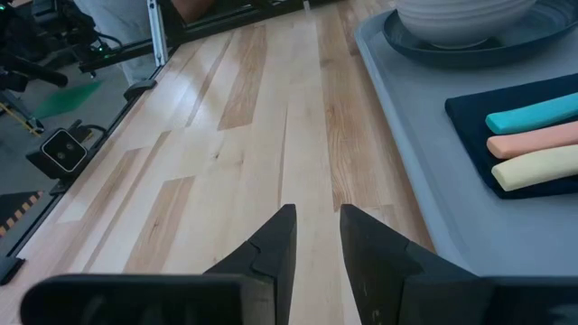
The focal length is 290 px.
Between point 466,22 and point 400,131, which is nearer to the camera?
point 400,131

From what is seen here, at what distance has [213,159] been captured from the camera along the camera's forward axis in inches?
12.59

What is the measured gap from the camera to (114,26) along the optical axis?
0.78 m

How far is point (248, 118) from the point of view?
1.187ft

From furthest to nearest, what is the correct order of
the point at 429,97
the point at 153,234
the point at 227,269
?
the point at 429,97 → the point at 153,234 → the point at 227,269

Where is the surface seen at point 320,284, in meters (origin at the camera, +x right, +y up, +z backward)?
(0.019, -0.078, -0.188)

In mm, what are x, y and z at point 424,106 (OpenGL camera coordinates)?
(129, 55, -284)

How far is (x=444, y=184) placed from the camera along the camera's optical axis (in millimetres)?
214

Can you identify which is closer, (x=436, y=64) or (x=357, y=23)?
(x=436, y=64)

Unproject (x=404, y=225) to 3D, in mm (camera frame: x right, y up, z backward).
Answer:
(78, -42, -203)

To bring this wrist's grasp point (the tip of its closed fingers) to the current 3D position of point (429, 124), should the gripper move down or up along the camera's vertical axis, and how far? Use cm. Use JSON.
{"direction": "up", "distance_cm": 5.5}

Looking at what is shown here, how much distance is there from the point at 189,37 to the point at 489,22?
0.62 meters

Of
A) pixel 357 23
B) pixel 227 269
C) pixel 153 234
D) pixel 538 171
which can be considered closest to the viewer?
pixel 227 269

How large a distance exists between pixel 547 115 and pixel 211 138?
1.038 ft

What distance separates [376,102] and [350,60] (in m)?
0.11

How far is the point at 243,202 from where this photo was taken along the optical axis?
26.1cm

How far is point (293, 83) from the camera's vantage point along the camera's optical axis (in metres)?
0.40

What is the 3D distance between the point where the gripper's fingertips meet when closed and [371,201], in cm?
12.7

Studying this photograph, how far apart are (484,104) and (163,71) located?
556mm

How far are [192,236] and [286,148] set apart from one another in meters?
0.12

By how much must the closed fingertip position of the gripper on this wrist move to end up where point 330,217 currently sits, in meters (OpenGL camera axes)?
(0.020, -0.022, -0.115)

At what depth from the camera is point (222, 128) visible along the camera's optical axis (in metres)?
0.36

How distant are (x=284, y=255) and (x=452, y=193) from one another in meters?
0.18

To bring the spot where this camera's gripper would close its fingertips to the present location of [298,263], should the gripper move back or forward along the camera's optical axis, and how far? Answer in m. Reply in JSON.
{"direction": "forward", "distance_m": 0.095}

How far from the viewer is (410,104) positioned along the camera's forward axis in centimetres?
29.3

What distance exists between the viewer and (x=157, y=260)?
9.39 inches

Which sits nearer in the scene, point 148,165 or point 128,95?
point 148,165
